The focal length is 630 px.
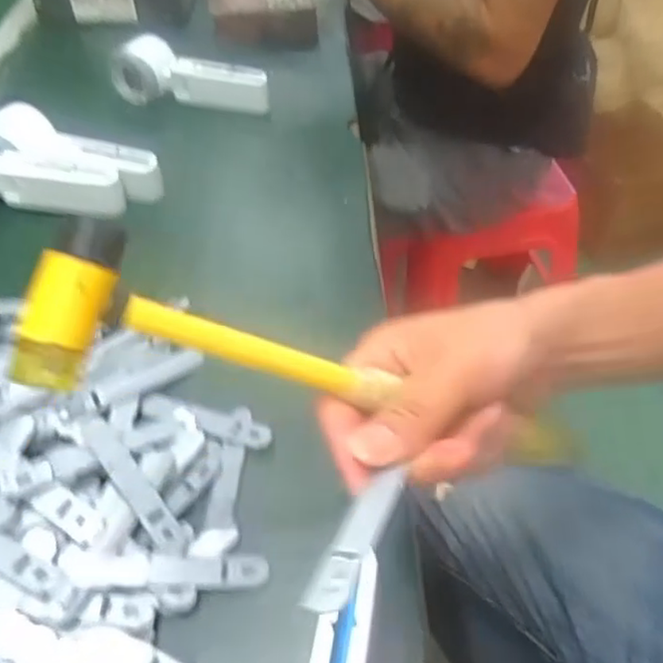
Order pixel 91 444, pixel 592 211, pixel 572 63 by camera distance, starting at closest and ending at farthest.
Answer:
1. pixel 91 444
2. pixel 572 63
3. pixel 592 211

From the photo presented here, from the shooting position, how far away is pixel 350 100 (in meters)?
0.69

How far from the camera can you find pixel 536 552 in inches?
21.42

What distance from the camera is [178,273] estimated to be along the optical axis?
79.5 centimetres

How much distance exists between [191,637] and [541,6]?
24.59 inches

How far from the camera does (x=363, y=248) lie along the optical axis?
2.650 feet

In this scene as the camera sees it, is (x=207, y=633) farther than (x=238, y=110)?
No

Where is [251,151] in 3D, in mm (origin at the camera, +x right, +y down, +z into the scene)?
(-85, -206, 699)

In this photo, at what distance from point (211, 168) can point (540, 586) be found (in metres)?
0.54

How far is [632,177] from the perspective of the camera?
4.562 ft

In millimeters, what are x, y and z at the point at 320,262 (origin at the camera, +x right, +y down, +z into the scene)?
(-9, -96, 817)

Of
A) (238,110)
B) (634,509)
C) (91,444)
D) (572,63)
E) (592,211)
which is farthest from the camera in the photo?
(592,211)

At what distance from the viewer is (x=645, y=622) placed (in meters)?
0.48

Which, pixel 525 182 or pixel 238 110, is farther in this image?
pixel 525 182

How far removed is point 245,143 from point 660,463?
1056 mm

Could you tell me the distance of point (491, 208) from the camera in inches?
34.81

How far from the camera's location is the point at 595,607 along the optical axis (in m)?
0.51

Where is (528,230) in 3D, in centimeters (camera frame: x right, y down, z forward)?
(32.2, -16.8, 97.1)

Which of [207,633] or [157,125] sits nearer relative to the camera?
[207,633]

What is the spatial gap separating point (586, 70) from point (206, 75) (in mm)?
493

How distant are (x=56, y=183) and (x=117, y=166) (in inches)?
2.03

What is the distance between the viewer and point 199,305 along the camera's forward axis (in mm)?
819

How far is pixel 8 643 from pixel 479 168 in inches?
28.42
